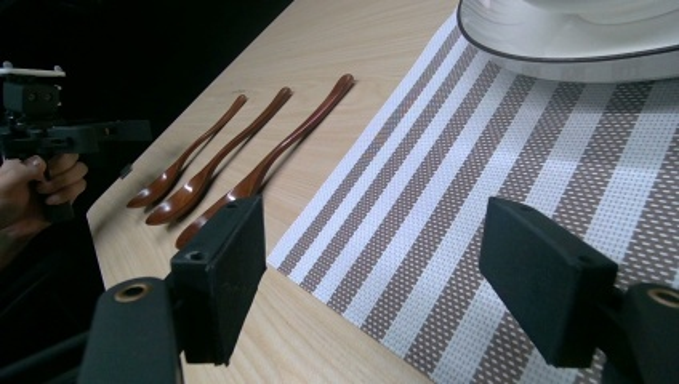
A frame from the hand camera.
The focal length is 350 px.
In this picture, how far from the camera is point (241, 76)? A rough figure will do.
0.54 m
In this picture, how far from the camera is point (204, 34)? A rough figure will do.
1.15 m
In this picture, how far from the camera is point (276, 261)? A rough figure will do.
0.20 m
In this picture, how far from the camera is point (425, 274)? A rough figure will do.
0.14 m
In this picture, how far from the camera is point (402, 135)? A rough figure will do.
0.20 m
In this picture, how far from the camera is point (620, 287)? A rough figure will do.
0.10 m
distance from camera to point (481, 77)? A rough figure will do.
0.20 m
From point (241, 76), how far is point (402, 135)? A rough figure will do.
0.41 m
